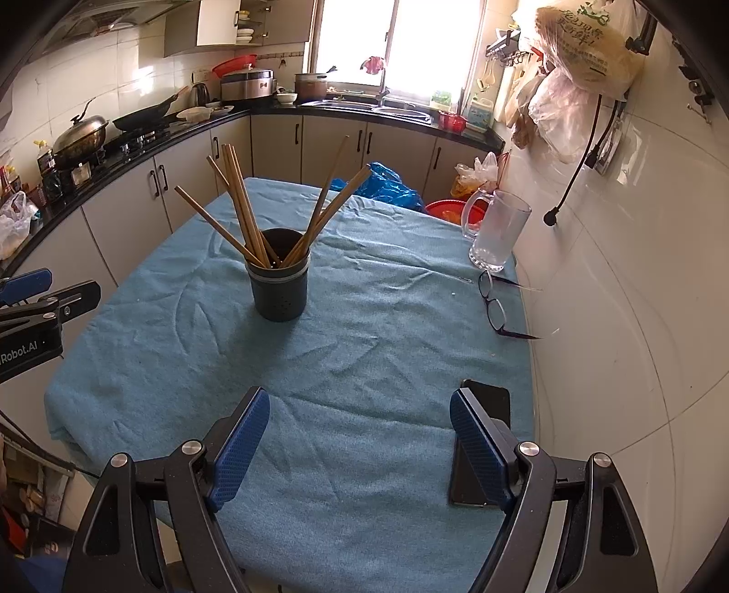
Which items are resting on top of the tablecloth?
A holder with wooden sticks, a clear mug, glasses and a phone.

Estimate depth: the black phone near 490,402. No need to be exact.
It's about 32 cm away.

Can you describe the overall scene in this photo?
A table covered with a blue cloth stands in a kitchen, with black robotic grippers reaching in from the edges. On the table are a dark holder full of wooden sticks, a clear mug, a pair of glasses and a black phone. Behind it, cabinets and a dark countertop with cookware run along the walls beneath a bright window.

Camera-to-spot at 428,493 range? No need to be exact.
It's about 25 cm away.

